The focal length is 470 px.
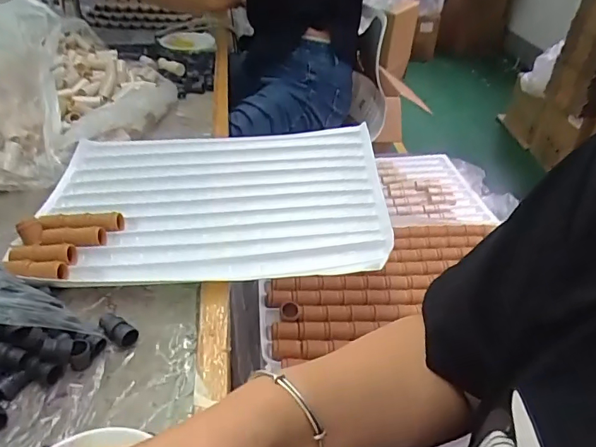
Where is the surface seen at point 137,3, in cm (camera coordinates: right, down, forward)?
(-41.6, -57.0, 121.5)

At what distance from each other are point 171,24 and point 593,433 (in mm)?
1356

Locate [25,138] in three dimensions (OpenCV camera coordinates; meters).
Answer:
(-0.401, -0.125, 0.689)

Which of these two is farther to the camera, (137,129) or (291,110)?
(291,110)

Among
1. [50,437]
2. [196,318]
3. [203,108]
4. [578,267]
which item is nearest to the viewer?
[578,267]

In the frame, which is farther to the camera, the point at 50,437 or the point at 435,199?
the point at 435,199

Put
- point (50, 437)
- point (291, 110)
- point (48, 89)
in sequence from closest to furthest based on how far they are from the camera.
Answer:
point (50, 437), point (48, 89), point (291, 110)

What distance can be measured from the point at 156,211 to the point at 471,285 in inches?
16.74

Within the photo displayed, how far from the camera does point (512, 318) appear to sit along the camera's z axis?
0.258 meters

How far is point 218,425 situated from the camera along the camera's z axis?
24.3 cm

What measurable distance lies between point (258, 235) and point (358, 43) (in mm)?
948

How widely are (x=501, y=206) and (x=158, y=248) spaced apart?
2.529 ft

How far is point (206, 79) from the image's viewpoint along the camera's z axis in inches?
40.38

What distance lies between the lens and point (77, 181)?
67.2 cm

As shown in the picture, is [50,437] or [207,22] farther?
[207,22]

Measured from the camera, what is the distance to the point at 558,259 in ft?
0.748

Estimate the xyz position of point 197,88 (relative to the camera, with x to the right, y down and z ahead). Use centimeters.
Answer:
(-21.2, -28.6, 99.5)

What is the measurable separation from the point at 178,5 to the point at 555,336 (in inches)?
46.98

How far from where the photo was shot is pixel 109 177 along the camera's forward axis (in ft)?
2.223

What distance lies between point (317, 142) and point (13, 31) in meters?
0.522

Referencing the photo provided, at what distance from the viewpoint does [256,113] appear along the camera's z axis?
1138mm

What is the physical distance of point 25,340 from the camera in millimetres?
417

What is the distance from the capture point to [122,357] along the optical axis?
0.452 m
